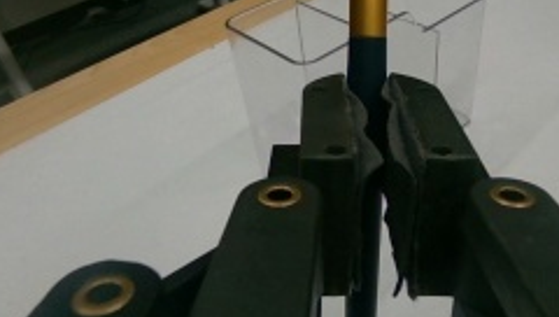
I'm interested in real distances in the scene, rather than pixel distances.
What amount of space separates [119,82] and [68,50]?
1.658 meters

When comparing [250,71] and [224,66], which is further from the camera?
[224,66]

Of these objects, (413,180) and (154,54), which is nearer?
(413,180)

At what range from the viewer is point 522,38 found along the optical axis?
14.81 inches

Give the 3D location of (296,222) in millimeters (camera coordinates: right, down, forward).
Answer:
(3, 9, 69)

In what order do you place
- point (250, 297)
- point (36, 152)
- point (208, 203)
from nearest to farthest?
point (250, 297), point (208, 203), point (36, 152)

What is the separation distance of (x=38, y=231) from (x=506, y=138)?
0.911 feet

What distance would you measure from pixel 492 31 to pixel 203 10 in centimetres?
174.4

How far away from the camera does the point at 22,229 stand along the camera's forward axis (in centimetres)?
30.3

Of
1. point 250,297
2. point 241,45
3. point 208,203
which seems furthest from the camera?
point 208,203

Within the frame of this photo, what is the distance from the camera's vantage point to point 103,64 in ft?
1.563

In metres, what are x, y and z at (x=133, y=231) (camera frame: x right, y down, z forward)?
(-0.078, 0.040, 0.287)

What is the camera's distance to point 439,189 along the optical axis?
7.8cm

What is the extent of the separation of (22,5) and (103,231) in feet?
4.967

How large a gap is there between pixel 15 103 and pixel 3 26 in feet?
4.270

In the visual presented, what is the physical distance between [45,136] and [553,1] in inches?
16.59

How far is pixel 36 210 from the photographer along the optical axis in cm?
31.3

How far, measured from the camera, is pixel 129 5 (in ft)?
7.116

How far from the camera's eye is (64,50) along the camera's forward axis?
76.42 inches

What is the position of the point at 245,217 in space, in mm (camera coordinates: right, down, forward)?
(-4, 8, 71)

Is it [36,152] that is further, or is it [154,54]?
[154,54]

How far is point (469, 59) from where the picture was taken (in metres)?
0.271

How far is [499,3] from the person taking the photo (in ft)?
1.391
